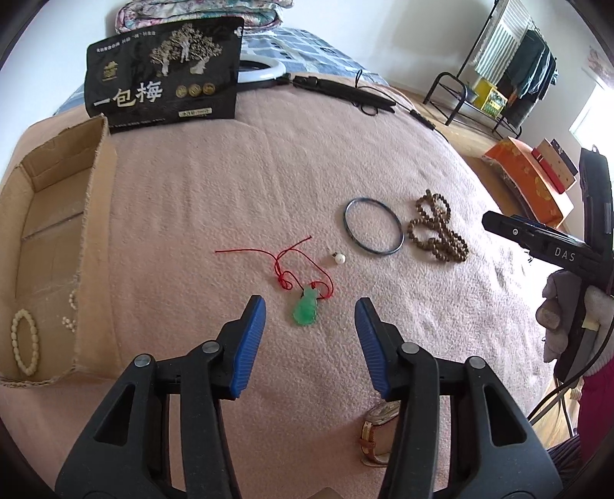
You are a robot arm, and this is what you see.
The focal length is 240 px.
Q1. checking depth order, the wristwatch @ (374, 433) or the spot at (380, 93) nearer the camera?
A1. wristwatch @ (374, 433)

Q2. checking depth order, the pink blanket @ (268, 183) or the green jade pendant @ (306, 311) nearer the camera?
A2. green jade pendant

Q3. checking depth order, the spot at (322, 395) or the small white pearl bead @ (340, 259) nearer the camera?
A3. spot at (322, 395)

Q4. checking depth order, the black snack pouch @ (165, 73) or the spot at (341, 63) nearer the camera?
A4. black snack pouch @ (165, 73)

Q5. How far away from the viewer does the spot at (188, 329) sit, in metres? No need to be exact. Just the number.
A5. 0.15

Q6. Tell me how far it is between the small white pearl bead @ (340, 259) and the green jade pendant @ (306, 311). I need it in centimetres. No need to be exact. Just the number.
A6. 6

